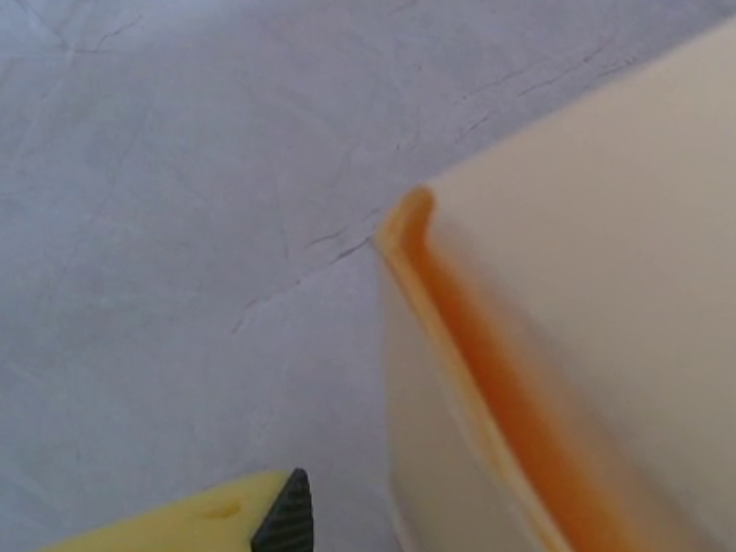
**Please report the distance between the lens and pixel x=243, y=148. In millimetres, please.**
143 millimetres

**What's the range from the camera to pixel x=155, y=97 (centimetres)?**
14.4 centimetres

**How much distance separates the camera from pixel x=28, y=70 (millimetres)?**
144 millimetres

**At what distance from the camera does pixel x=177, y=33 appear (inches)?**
5.8 inches

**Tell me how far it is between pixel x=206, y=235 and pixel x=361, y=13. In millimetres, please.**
59 millimetres

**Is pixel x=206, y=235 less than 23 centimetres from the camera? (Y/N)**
Y

